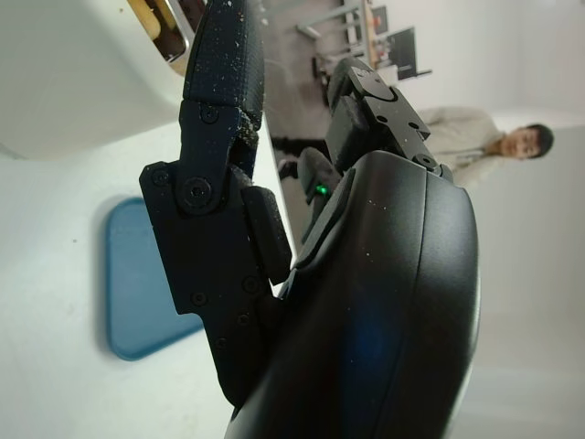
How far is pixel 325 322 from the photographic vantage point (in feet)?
0.20

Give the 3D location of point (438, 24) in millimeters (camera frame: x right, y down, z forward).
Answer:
(1477, -1844, 2620)

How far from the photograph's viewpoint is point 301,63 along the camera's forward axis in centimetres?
272.4

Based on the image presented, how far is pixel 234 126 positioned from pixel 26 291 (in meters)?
0.23

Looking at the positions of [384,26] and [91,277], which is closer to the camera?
[91,277]

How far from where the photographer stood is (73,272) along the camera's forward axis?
0.762 ft

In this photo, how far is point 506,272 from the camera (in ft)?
8.62

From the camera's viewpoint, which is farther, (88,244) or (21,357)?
(88,244)

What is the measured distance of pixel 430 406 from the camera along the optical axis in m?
0.06

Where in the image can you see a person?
[484, 137]

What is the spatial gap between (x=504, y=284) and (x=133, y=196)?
3365mm

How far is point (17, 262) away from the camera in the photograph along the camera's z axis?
20.1 centimetres

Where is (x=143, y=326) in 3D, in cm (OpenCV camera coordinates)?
(-14.5, 11.3, 28.3)

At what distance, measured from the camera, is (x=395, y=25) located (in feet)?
9.04

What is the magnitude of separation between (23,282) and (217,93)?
23.3 cm

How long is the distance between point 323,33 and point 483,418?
435.6cm

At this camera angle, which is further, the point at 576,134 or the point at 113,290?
the point at 576,134

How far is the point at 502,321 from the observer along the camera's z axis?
8.858 feet
